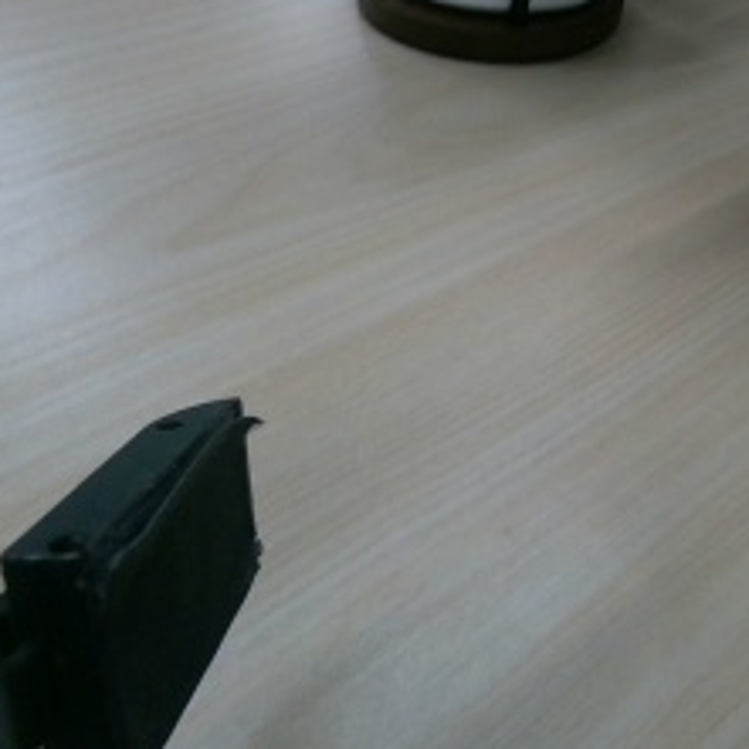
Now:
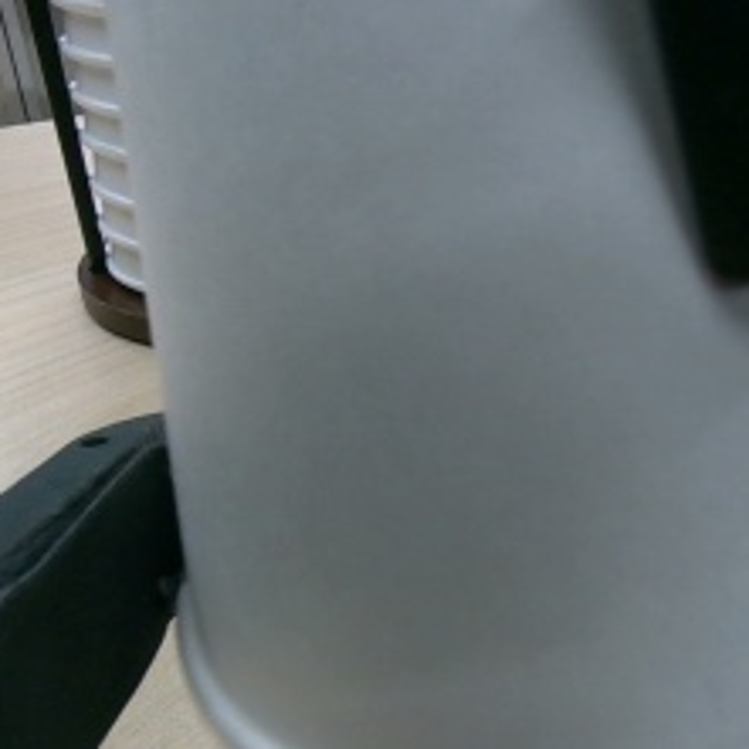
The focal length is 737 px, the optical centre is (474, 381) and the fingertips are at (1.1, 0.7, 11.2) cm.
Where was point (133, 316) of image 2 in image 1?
[424, 22]
